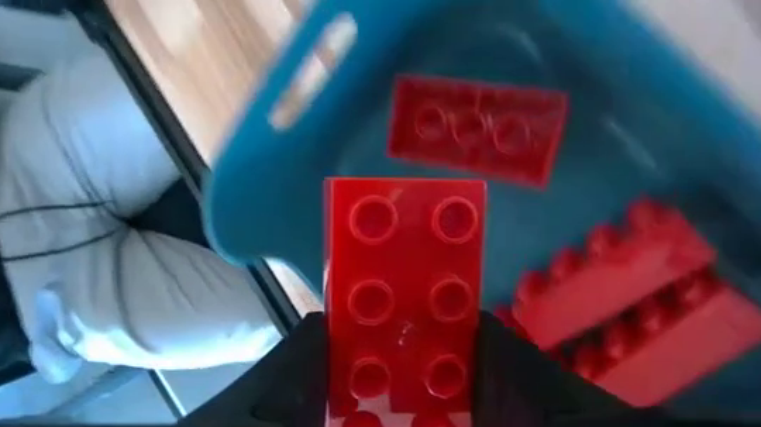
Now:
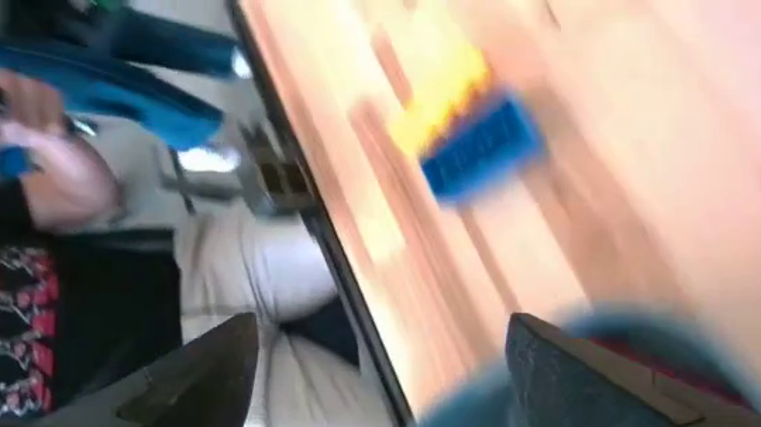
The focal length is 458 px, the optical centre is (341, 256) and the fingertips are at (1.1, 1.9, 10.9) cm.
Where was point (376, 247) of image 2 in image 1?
[171, 35]
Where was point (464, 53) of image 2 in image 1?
out of view
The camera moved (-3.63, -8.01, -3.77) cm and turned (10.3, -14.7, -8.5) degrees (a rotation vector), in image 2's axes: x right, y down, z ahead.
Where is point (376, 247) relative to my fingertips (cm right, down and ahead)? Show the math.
Match in image 1: (171, 35)
Lens distortion: small
With the camera's turn undone = (171, 35) rotated by (-10.3, 14.7, 8.5) degrees = (327, 126)
Parallax in y = 126 − 247 = -121 px
Pixels from centre = 126 − 256 = -130 px
Depth = (focal length × move down − pixels from centre × move ahead) ÷ parallax = (458 × (-8.01) − (-130) × (-3.77)) ÷ (-121) = (-3668.58 − 490.1) ÷ (-121) = -4158.68 ÷ (-121) = 34.4 cm
Right of the camera = (x − centre x) × depth ÷ focal length = (376 − 341) × 34.4 ÷ 458 = 2.6 cm
Down from the camera = (y − centre y) × depth ÷ focal length = (247 − 256) × 34.4 ÷ 458 = -0.7 cm
Offset = (right, down, depth) − fingertips = (2.6, -0.7, 34.4) − (1.1, 1.9, 10.9) = (1.5, -2.6, 23.5) cm
If I closed now, would that point be between the fingertips? no
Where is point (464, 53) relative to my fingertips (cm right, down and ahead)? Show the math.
Match in image 1: out of view, so can't triangulate
Depth by eye ≈ 27.1 cm
Right of the camera = (x − centre x) × depth ÷ focal length = (464 − 341) × 27.1 ÷ 458 = 7.3 cm
Down from the camera = (y − centre y) × depth ÷ focal length = (53 − 256) × 27.1 ÷ 458 = -12.0 cm
Offset = (right, down, depth) − fingertips = (7.3, -12.0, 27.1) − (1.1, 1.9, 10.9) = (6.2, -13.9, 16.2) cm
If I closed now, would that point be between the fingertips? no
